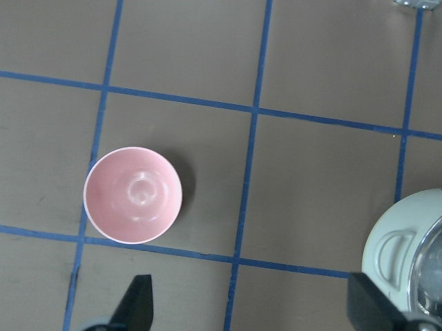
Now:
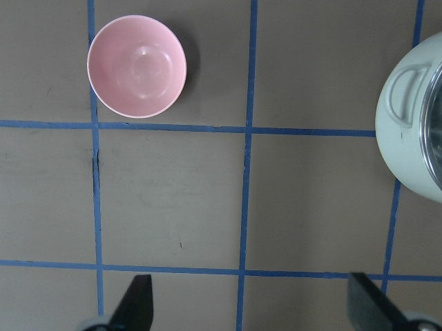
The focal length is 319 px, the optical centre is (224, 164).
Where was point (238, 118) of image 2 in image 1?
[227, 247]
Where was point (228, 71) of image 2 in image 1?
[221, 201]
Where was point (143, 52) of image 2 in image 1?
[142, 177]
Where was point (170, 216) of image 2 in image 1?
out of view
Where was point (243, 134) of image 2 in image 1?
[230, 264]
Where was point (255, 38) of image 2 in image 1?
[250, 173]
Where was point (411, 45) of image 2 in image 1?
[394, 199]
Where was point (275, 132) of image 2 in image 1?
[262, 266]
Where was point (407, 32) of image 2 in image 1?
[392, 184]
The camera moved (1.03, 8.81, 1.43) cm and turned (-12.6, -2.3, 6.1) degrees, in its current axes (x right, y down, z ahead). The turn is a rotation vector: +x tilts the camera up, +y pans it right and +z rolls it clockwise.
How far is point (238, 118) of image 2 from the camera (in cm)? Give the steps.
Same point in image 1: (227, 247)
Lens distortion: small
Without the rotation = (227, 247) rotated by (12.6, 2.3, -6.1) degrees = (244, 174)
Shift in y = 174 − 118 = 56 px
Pixels from centre = 174 − 164 = 10 px
Depth = (focal length × move down − pixels from centre × move ahead) ÷ shift = (319 × 8.81 − 10 × 1.43) ÷ 56 = (2810.39 − 14.3) ÷ 56 = 2796.09 ÷ 56 = 49.9 cm
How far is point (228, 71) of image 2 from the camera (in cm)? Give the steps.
Same point in image 1: (221, 201)
Lens distortion: small
Without the rotation = (221, 201) rotated by (12.6, 2.3, -6.1) degrees = (234, 130)
Shift in y = 130 − 71 = 59 px
Pixels from centre = 130 − 164 = -34 px
Depth = (focal length × move down − pixels from centre × move ahead) ÷ shift = (319 × 8.81 − (-34) × 1.43) ÷ 59 = (2810.39 − (-48.62)) ÷ 59 = 2859.01 ÷ 59 = 48.5 cm
